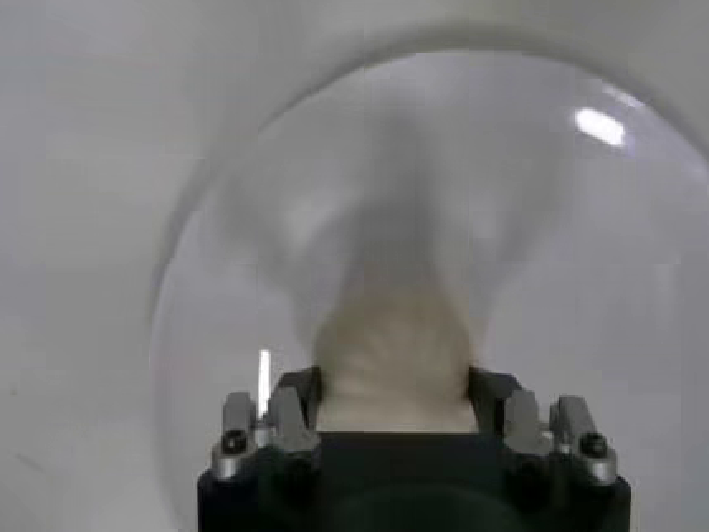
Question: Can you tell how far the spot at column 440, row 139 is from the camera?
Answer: 26.4 centimetres, roughly.

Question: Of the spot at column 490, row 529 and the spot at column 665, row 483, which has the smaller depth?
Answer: Pretty sure it's the spot at column 490, row 529.

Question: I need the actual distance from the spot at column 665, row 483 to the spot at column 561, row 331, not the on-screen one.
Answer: My estimate is 10.7 centimetres.

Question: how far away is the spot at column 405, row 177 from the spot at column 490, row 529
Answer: That's roughly 17.8 centimetres.

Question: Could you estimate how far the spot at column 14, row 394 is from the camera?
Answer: Roughly 27.1 centimetres from the viewpoint.

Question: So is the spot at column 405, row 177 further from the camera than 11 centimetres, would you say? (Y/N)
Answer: Y.

